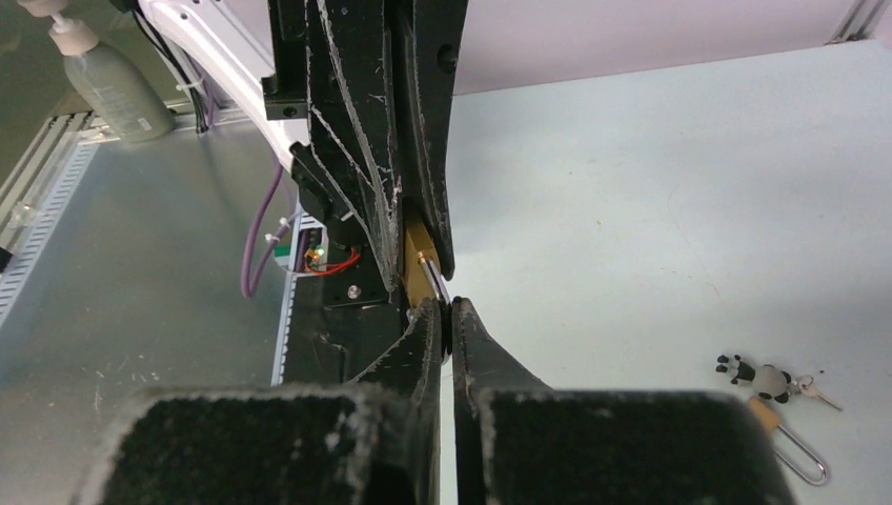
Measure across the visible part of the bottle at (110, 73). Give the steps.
Physical size ≈ 8.0 cm
Opposite edges: (84, 97), (127, 58)
Apparent size = √((127 − 84)² + (97 − 58)²) = 58 px
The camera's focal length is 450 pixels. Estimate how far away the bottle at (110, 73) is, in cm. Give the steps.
Distance = focal length × physical size ÷ apparent size = 450 × 8.0 ÷ 58 = 62.1 cm
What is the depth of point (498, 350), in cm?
9.7
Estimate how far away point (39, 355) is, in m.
0.49
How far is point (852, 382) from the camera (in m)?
0.39
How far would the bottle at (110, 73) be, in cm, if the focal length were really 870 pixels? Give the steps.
Distance = focal length × physical size ÷ apparent size = 870 × 8.0 ÷ 58 = 120.0 cm
